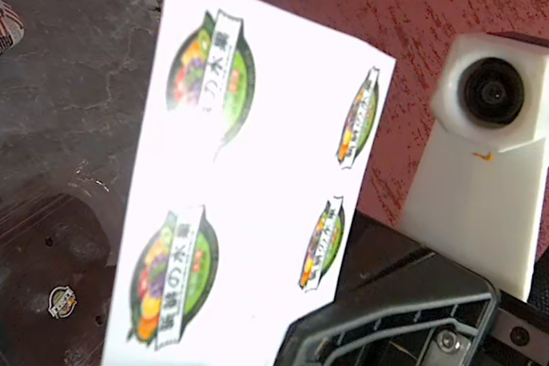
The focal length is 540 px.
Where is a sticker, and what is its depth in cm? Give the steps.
Position in the image: (173, 276)
Edges: (147, 343), (200, 207)
Apparent size = √((200 - 147)² + (343 - 207)²) = 146 px
True size ≈ 2.3 cm
Depth = focal length × true size / apparent size = 540 × 2.3 / 146 = 8.5 cm
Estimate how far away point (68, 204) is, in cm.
49.7
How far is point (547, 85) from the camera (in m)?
0.163
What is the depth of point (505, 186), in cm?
18.0
